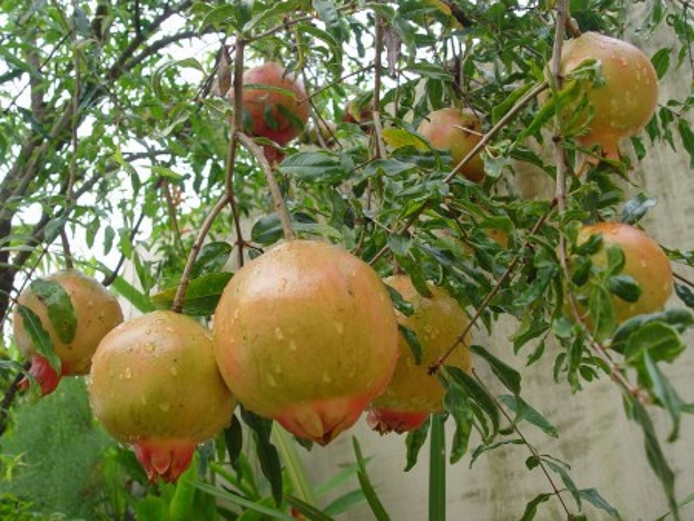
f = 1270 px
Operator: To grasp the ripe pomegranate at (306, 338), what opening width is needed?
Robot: 8.9 cm
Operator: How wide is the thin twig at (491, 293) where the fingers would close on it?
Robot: 0.4 cm
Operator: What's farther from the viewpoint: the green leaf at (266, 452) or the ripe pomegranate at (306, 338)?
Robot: The green leaf
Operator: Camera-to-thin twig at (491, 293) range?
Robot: 65.2 cm
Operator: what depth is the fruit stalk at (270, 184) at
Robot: 60.7 cm
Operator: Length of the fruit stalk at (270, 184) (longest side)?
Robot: 5.6 cm
